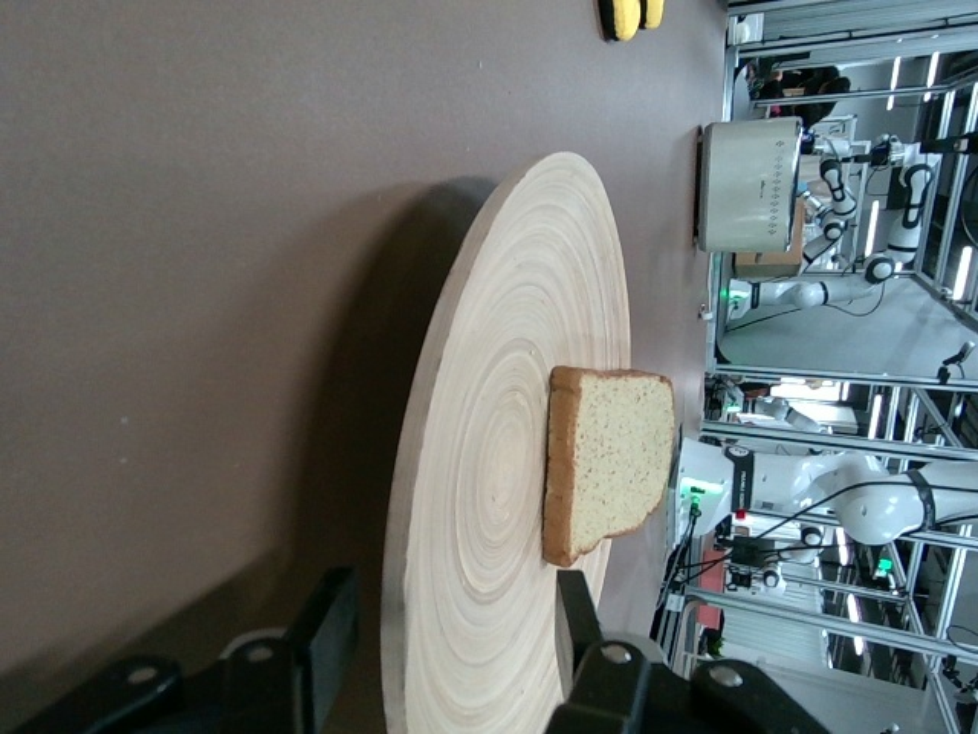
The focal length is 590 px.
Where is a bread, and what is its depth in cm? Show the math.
Location: (613, 419)
Opposite edges: (606, 536), (614, 371)
Span in pixels = √((614 - 606)² + (536 - 371)²) = 165 px
Real span ≈ 10.2 cm
Distance = focal length × real span / span in pixels = 590 × 10.2 / 165 = 36.5 cm
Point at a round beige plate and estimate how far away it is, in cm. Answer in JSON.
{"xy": [535, 297], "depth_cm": 28.8}
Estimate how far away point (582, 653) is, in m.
0.12
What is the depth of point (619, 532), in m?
0.38
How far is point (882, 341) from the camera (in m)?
2.56
